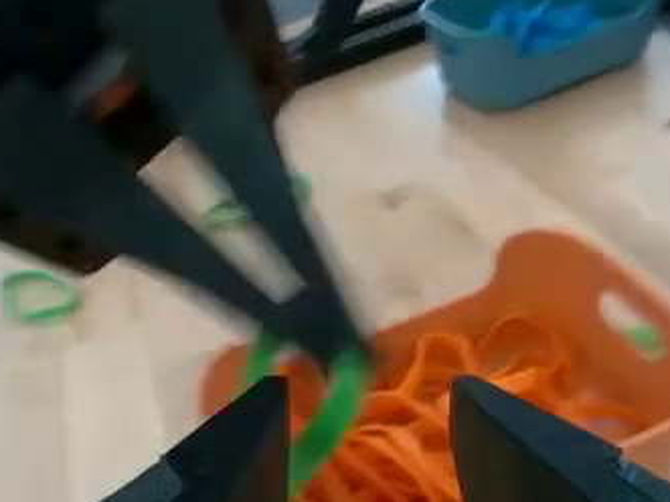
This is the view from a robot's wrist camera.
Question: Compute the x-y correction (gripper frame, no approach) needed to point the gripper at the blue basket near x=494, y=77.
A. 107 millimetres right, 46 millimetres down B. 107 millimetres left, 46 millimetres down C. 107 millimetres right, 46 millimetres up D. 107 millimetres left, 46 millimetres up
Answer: C

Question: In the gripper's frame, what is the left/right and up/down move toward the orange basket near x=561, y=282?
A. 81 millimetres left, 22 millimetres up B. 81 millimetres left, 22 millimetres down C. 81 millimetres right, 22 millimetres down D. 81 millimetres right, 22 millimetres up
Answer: C

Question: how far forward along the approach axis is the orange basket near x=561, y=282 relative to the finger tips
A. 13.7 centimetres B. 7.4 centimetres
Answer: A

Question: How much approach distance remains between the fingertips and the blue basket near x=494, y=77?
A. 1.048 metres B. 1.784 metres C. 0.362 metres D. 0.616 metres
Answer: C

